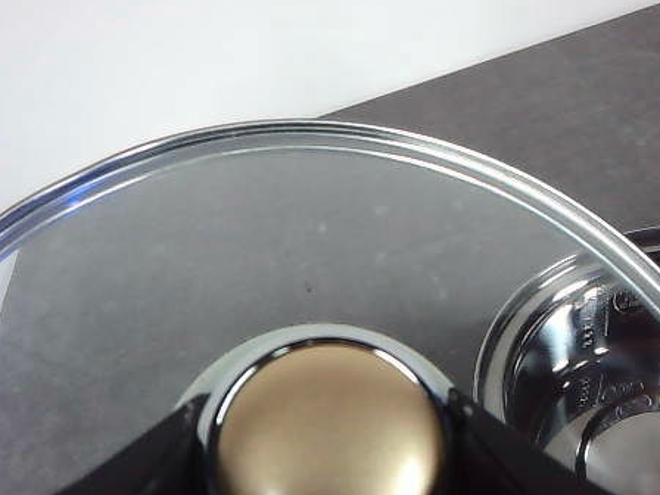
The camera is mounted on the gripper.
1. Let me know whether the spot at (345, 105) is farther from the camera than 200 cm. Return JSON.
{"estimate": false}
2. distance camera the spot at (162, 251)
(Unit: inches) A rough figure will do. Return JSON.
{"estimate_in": 30}
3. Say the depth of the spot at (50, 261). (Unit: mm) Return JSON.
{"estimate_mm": 802}
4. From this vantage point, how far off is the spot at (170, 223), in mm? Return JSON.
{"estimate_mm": 795}
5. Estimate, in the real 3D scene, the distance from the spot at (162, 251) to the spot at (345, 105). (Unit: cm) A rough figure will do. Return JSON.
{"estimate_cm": 29}
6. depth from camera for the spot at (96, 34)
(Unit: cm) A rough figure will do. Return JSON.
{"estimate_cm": 73}
